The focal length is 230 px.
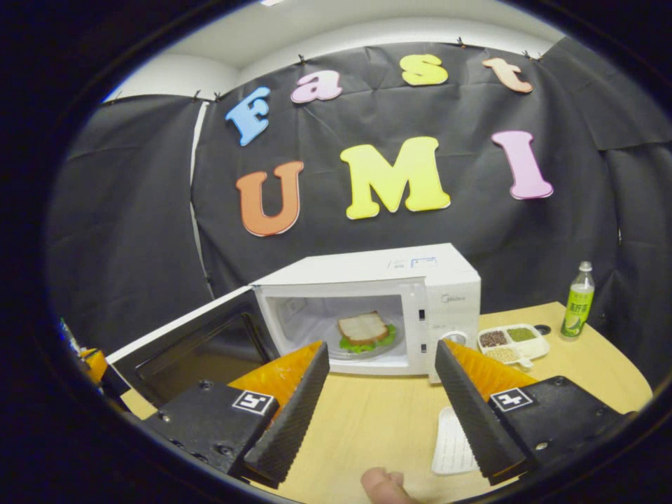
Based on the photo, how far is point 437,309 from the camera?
0.973 ft

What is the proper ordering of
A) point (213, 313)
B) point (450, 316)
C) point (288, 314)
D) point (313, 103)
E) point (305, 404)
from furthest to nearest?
point (313, 103) → point (288, 314) → point (213, 313) → point (450, 316) → point (305, 404)

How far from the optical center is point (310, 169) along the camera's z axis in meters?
0.766

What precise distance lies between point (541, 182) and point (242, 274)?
1.184 meters

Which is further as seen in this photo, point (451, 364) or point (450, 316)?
point (450, 316)

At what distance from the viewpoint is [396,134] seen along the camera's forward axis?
68.3 centimetres

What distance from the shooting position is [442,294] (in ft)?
0.956

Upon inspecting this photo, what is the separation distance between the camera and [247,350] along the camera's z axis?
1.260ft

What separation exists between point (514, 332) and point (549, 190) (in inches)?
21.91

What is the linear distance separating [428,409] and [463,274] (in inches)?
11.01

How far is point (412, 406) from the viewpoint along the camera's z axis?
28.9 cm

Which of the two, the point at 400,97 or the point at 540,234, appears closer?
the point at 540,234

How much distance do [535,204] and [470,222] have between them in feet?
0.842

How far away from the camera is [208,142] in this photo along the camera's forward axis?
30.53 inches

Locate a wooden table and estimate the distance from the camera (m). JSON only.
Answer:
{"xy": [377, 420], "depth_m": 0.274}

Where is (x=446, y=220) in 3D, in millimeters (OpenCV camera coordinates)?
(354, -121, 656)

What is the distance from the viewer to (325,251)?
804 millimetres

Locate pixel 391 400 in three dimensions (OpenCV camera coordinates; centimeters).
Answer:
(9.0, 31.4, 32.1)
